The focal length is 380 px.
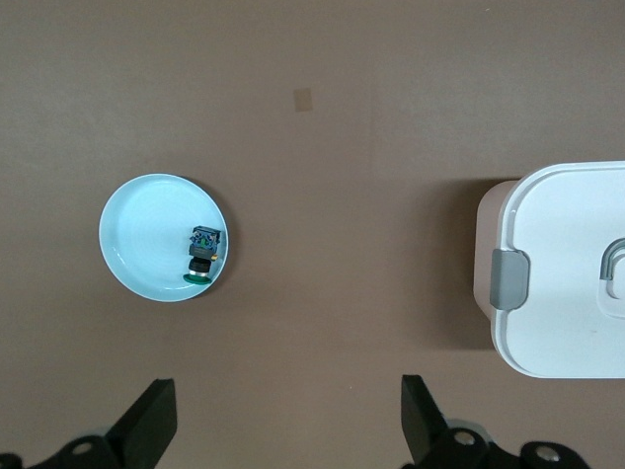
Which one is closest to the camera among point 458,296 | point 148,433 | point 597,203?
point 148,433

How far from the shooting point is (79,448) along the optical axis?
10.2 cm

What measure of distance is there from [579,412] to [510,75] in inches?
20.57

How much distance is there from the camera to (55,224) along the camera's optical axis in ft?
1.863

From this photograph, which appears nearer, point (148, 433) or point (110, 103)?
point (148, 433)

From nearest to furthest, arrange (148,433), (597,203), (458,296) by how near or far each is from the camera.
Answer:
(148,433)
(597,203)
(458,296)

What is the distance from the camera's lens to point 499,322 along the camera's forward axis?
1.347 ft

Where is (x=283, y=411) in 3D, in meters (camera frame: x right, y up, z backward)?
(-0.046, -0.283, -0.608)

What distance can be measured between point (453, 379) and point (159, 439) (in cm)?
55.2

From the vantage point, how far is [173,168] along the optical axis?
1.793 ft

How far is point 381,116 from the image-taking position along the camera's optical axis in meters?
0.524

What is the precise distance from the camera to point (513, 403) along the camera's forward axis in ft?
1.940

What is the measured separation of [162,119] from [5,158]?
24.1 centimetres

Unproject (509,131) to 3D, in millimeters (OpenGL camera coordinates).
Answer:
(271, 141, -522)

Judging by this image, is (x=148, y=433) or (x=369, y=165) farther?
(x=369, y=165)

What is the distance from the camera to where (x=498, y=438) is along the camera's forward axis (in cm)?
60.3

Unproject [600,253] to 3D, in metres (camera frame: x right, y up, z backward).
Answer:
(0.299, -0.019, -0.391)

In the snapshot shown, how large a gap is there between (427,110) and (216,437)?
60.1 centimetres

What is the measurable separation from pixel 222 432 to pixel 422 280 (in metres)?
0.405

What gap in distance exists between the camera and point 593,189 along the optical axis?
38.1 cm

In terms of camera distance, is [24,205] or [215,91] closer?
[215,91]

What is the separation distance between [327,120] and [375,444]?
512mm

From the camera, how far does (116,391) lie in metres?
0.612
